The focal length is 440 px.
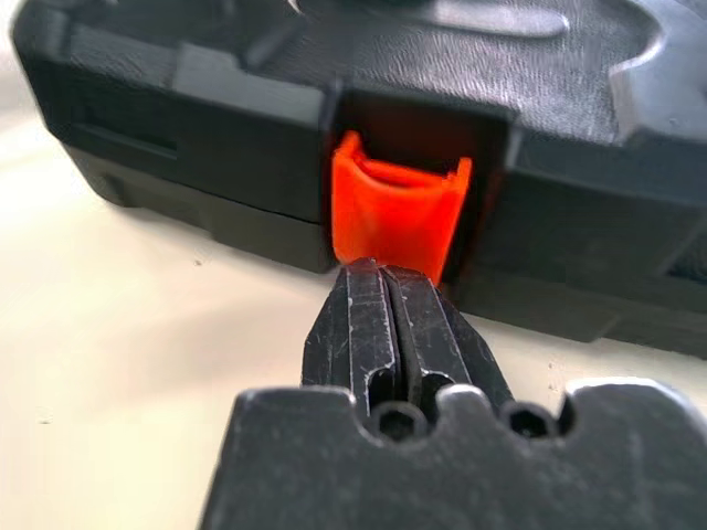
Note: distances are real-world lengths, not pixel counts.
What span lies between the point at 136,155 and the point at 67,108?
0.84 inches

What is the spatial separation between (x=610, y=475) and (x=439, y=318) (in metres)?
0.033

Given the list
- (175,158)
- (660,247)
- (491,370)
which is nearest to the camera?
(491,370)

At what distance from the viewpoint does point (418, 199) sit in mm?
88

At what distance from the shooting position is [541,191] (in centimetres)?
8.4

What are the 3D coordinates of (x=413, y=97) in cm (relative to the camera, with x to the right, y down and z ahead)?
(1.3, -3.4, 8.9)

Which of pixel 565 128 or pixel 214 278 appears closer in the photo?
pixel 565 128

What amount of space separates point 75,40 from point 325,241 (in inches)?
3.02

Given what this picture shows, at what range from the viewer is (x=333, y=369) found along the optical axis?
0.063 meters

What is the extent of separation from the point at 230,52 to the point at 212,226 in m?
0.049

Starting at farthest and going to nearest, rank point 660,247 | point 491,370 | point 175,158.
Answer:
1. point 175,158
2. point 660,247
3. point 491,370

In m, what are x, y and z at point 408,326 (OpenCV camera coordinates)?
(0.010, 0.010, 0.070)

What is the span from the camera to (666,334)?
109 millimetres

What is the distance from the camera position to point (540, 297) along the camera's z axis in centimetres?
10.5

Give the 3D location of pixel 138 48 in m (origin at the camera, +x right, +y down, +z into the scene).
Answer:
(-0.049, -0.050, 0.101)

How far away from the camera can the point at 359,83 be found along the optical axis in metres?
0.091

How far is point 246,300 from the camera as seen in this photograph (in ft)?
0.398

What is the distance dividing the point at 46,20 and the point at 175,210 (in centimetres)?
5.6

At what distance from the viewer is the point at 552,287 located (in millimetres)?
101

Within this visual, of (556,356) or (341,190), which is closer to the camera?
(341,190)

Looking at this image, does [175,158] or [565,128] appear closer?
[565,128]

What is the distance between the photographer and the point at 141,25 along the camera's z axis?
0.105 m

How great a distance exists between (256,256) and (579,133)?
0.295 ft
